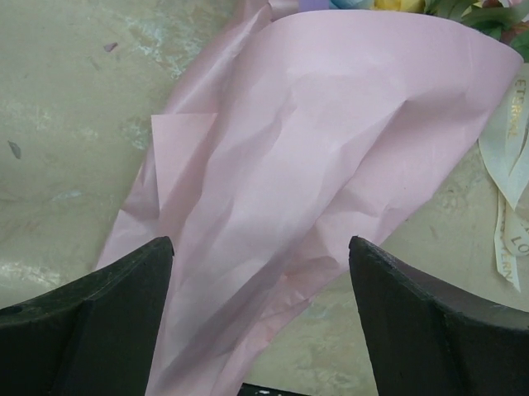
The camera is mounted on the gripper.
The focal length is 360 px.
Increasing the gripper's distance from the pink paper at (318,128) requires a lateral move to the left.
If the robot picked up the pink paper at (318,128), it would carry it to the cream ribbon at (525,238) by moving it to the right in the frame.
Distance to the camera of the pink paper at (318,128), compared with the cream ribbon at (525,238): closer.
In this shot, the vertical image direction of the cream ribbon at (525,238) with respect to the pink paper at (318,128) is down.
